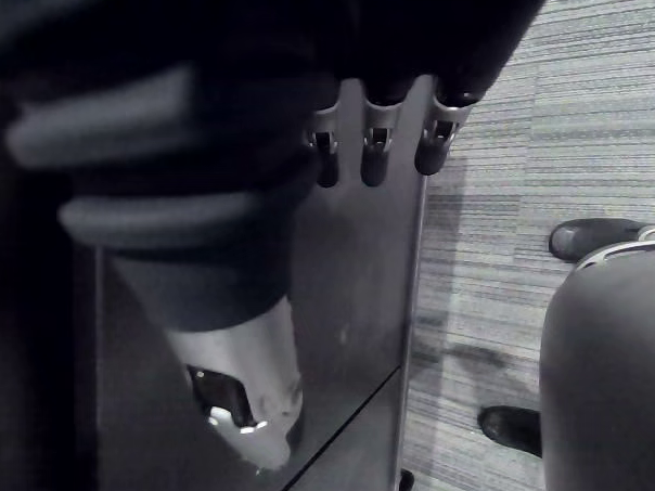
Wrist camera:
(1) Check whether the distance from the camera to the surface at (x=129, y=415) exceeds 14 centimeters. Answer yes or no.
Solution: no
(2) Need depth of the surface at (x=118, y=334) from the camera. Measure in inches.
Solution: 3.4
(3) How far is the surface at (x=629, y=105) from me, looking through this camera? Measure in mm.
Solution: 484
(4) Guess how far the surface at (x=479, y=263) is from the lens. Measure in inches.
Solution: 22.2
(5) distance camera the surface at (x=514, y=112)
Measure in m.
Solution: 0.552
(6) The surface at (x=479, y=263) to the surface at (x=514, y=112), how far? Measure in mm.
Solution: 253
